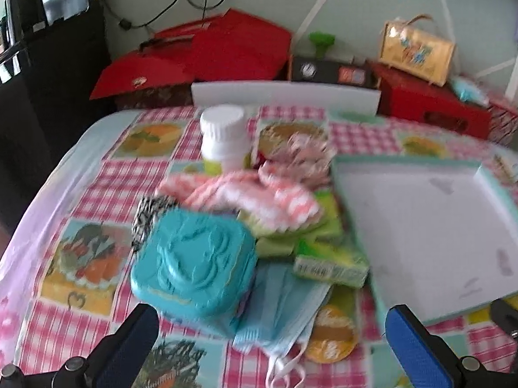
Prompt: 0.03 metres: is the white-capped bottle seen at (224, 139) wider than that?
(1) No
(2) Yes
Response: 2

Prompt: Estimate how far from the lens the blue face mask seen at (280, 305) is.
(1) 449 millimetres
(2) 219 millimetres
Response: 2

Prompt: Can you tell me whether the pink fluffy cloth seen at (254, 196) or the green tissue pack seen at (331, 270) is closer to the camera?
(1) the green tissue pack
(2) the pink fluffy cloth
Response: 1

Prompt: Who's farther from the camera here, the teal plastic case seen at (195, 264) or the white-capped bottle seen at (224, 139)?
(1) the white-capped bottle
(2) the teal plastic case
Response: 1

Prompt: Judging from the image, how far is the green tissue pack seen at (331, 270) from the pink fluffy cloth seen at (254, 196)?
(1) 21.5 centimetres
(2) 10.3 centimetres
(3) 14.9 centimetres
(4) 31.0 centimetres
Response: 2

